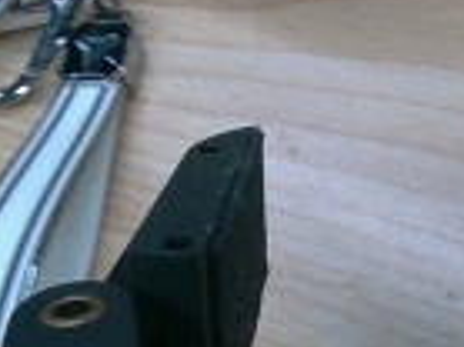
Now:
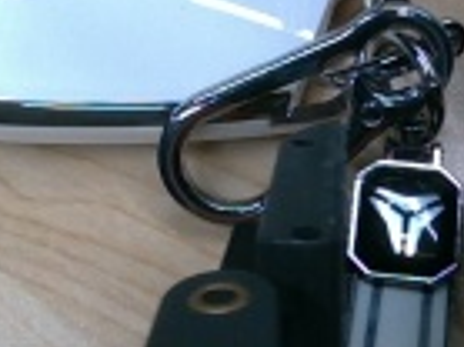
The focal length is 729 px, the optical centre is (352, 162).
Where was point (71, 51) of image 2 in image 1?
out of view
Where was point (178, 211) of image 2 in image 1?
out of view
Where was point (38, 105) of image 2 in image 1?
out of view
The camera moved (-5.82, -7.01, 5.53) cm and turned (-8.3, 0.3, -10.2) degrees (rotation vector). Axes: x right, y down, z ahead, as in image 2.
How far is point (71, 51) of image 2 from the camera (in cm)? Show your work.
Match in image 1: out of view, so can't triangulate
Depth ~ 11.0 cm
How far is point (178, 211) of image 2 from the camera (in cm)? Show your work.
Match in image 1: out of view, so can't triangulate
Depth ~ 11.4 cm
